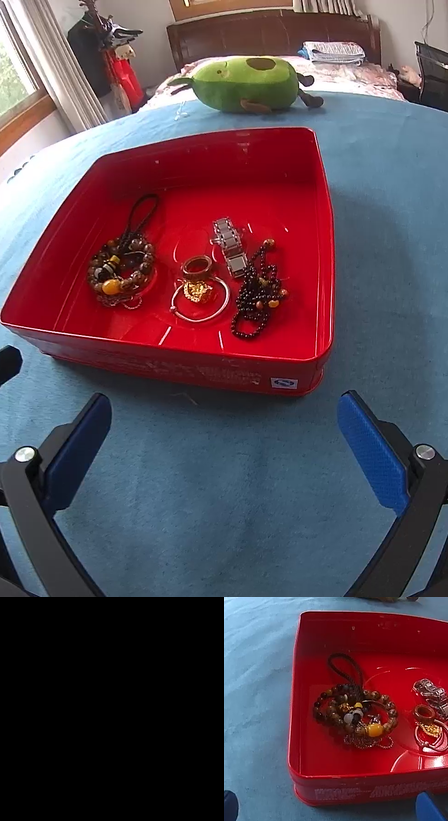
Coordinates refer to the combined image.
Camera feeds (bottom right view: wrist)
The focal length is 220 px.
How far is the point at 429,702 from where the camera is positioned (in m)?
0.265

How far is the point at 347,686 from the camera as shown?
0.860 feet

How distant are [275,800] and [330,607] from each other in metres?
0.384

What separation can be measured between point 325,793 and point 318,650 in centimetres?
21.8

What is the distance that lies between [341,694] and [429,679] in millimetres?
137

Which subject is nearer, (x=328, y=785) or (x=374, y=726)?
(x=328, y=785)

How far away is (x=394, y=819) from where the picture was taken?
0.572 feet

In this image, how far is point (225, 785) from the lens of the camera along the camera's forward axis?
0.603ft

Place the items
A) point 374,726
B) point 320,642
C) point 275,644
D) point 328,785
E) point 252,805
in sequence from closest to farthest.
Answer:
point 328,785 → point 252,805 → point 374,726 → point 320,642 → point 275,644

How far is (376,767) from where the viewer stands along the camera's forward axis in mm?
207

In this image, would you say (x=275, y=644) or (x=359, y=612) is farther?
(x=275, y=644)

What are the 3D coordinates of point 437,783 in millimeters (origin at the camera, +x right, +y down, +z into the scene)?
(84, 59, 159)

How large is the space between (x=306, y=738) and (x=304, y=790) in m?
0.080

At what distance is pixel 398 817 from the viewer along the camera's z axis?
0.576 feet

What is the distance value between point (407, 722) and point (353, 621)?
0.155m

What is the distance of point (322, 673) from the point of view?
0.947 ft

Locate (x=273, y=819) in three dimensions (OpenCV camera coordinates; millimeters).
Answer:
(-55, 96, 168)

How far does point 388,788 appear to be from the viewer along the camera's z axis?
15.4 centimetres

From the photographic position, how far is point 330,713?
231 mm

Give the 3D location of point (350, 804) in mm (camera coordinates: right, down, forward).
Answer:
(13, 85, 182)

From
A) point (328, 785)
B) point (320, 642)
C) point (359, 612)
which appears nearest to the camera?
point (328, 785)

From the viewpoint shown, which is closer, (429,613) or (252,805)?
(252,805)

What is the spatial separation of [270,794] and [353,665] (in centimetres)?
20.3
